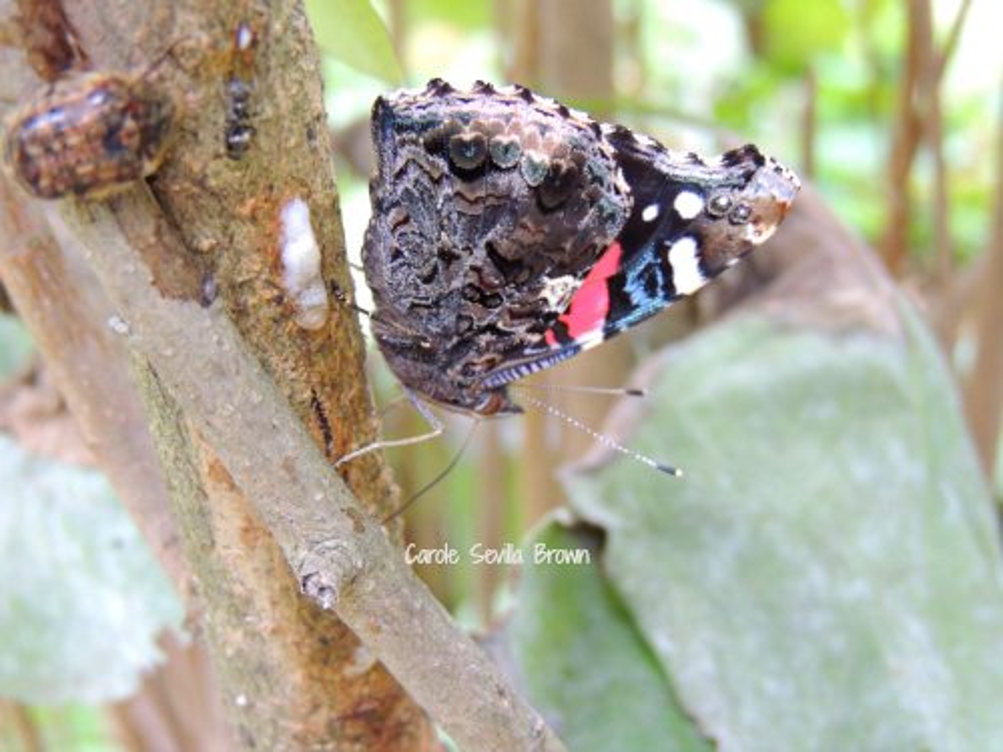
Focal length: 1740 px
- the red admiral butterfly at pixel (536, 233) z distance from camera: 0.136 m
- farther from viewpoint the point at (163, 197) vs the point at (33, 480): The point at (33, 480)
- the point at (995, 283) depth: 0.192 m
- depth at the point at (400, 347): 0.146 m
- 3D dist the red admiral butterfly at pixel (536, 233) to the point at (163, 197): 0.041 m
